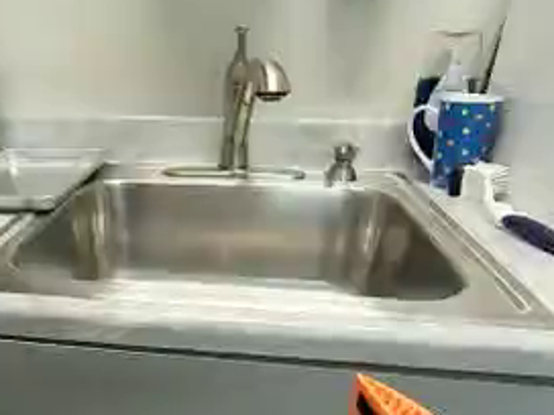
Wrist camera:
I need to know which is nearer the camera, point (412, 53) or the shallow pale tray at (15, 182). the shallow pale tray at (15, 182)
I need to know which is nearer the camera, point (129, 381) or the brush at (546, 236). point (129, 381)
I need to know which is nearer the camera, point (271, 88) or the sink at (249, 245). point (271, 88)
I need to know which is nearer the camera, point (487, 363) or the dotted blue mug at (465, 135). point (487, 363)
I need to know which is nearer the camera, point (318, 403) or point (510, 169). point (318, 403)
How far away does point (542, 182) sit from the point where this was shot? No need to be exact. 77 cm
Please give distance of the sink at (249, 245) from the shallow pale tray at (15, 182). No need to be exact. 43 cm
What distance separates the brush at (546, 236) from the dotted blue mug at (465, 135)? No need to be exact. 25 cm
